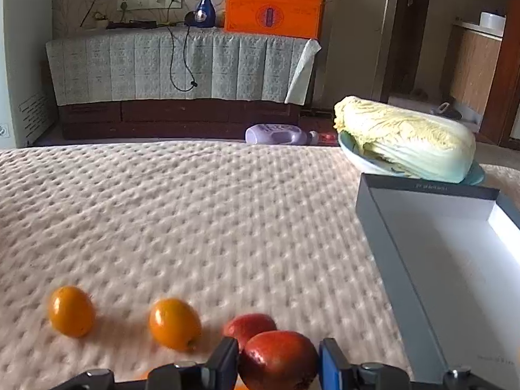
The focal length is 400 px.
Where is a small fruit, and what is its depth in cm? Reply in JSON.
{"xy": [172, 320], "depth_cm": 23.3}
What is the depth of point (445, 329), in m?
0.274
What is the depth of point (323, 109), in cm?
210.6
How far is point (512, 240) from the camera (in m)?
0.373
